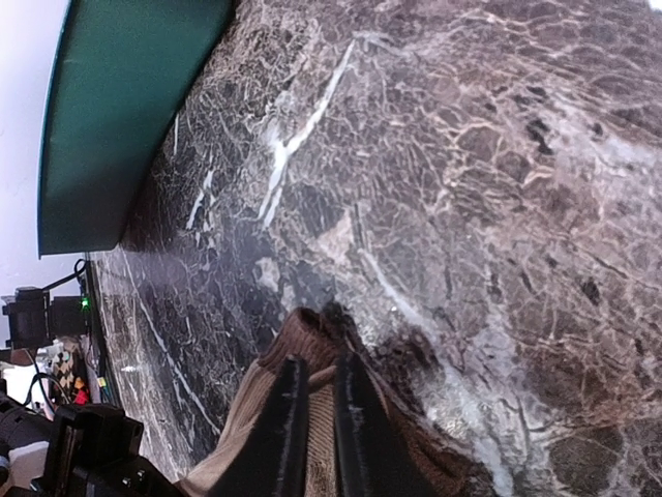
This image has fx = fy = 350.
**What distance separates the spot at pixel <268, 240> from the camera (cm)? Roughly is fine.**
13 cm

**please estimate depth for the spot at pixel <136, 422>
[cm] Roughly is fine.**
18 cm

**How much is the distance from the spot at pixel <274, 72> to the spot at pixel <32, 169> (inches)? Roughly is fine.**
24 in

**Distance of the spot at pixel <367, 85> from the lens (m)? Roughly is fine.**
0.09 m

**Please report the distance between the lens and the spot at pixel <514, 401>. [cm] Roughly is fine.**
6 cm

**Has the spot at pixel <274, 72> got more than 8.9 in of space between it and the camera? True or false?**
False

